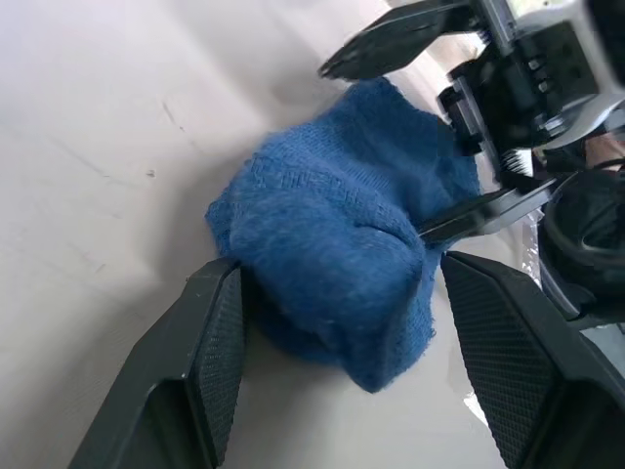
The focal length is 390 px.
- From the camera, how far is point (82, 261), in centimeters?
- Close to 8.3 cm.
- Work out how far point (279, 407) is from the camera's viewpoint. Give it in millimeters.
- Somewhere near 92 mm.
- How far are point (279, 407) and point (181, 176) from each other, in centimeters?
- The distance is about 6.7 cm.
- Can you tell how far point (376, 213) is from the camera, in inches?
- The depth is 4.1 in.
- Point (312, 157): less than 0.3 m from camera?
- Yes
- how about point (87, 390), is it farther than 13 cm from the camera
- No
